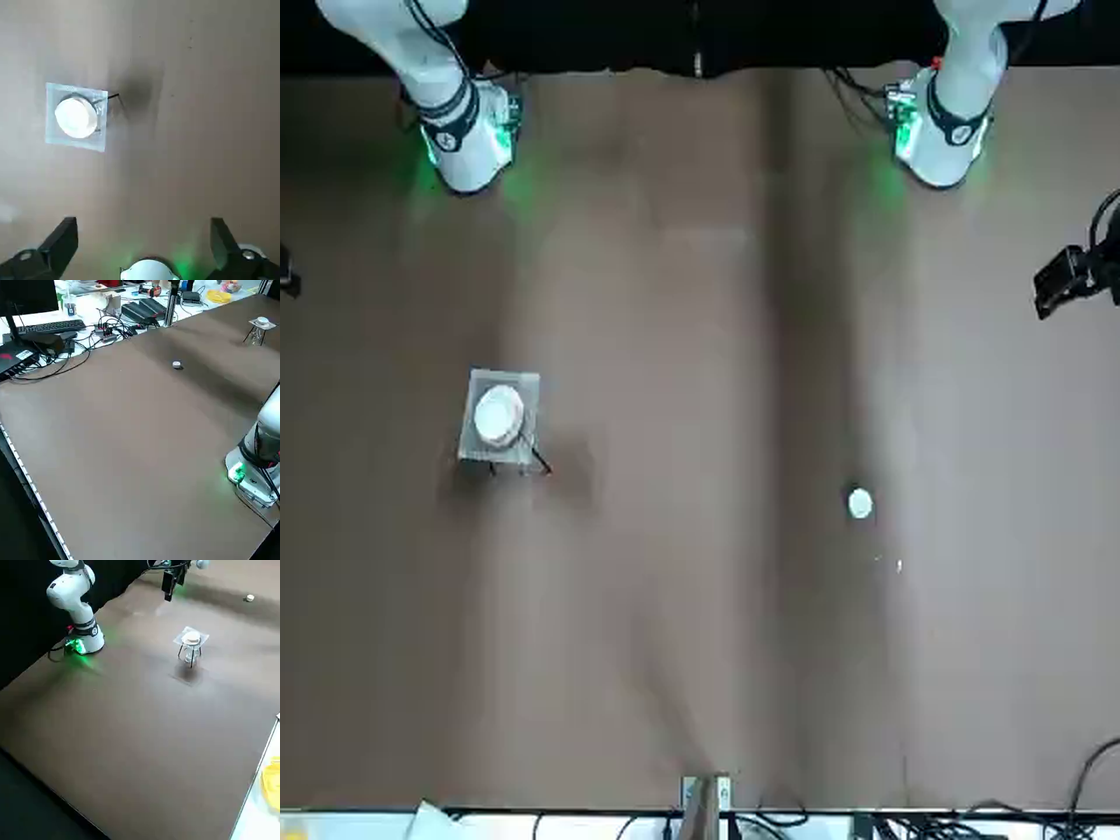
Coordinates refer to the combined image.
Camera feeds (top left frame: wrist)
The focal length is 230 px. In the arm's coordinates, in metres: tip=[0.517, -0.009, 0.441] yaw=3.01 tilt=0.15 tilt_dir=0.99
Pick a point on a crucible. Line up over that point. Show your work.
Crucible: pixel (76, 117)
Spot straight below the gripper: (166, 119)
Error right in the image ≈ -0.175 m
Error up in the image ≈ 0.027 m
Image right, in the arm's axes = (cos(yaw), sin(yaw)) = (cos(3.01), sin(3.01)) = (-0.991, 0.131)
Image up, in the arm's axes = (-sin(yaw), cos(yaw)) = (-0.131, -0.991)
Move = error right * image right + error up * image up = -0.175 * (-0.991, 0.131) + 0.027 * (-0.131, -0.991) = (0.170, -0.050) m
New position = tip + move = (0.517, -0.009) + (0.170, -0.050) = (0.687, -0.059) m
Distance to move = sqrt(0.170^2 + (-0.050)^2) = 0.177 m
Already lined up (within 0.02 m)? 0.177 >= 0.02, so no
